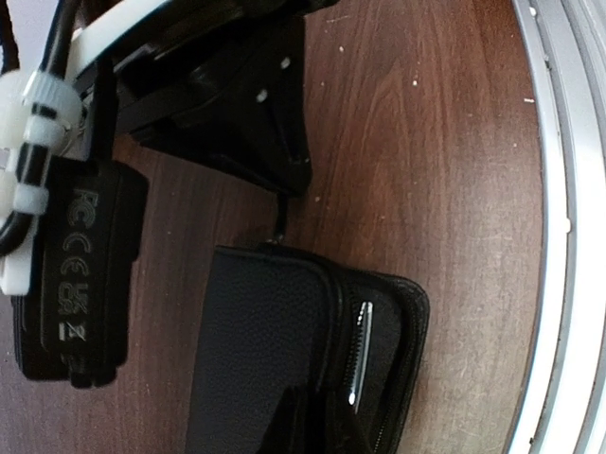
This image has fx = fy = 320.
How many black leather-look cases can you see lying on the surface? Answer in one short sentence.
There is one black leather-look case.
Tell me the distance between the camera and pixel column 324, row 124.
7 in.
Work out how far pixel column 438, row 229 is from the camera's viewpoint.
6 in.
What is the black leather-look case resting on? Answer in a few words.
A brown wood-grain surface
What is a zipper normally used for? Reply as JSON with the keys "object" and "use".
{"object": "zipper", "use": "opening and closing a case, bag or garment"}
Report the depth value at the metal rail seen at column 568, row 236.
5 in.
Camera distance of the flat black zipped case seen at column 275, row 350?
4 in.
